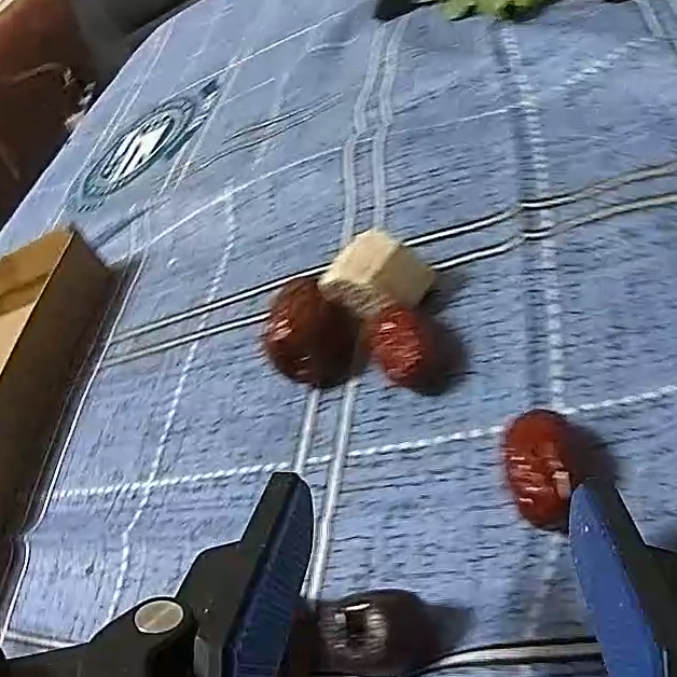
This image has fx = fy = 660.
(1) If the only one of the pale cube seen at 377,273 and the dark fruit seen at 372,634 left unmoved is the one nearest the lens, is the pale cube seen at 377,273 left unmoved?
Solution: no
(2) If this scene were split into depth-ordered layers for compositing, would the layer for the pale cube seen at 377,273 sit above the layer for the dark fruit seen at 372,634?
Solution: no
